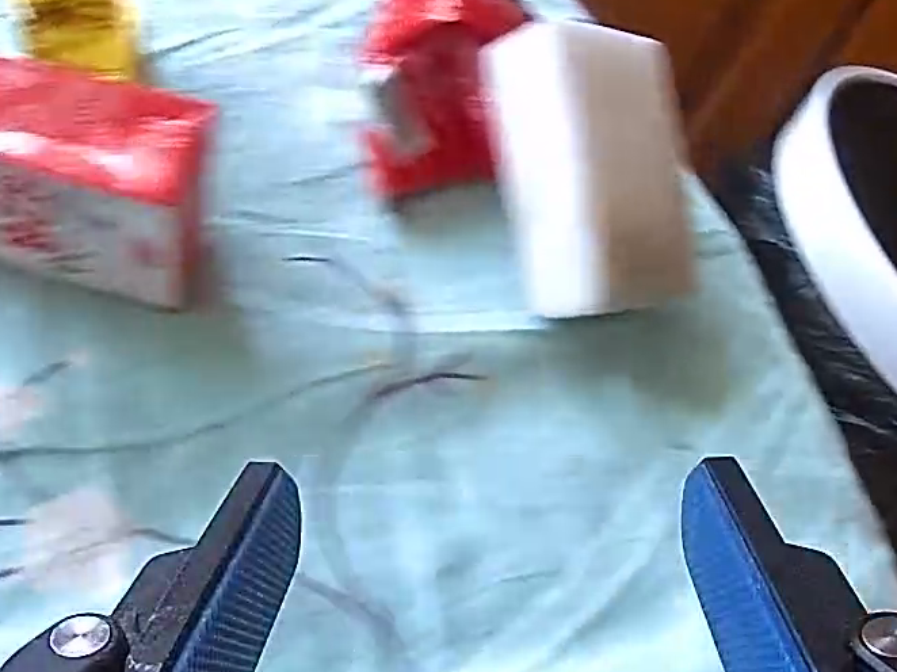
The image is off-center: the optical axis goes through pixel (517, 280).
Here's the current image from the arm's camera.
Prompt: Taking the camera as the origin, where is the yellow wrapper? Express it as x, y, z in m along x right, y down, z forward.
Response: (-0.111, -0.070, 0.202)

